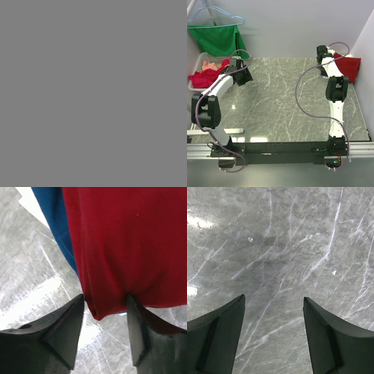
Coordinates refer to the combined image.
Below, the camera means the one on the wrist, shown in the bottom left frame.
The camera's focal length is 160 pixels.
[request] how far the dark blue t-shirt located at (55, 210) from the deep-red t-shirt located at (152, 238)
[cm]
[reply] 8.7 centimetres
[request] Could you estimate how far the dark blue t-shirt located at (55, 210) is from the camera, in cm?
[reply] 14.2 centimetres
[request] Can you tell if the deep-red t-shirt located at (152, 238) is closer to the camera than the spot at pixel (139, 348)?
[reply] No
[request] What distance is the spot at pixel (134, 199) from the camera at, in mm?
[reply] 109 millimetres
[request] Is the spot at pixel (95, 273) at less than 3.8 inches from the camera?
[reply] No
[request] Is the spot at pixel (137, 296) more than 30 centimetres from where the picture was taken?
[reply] No
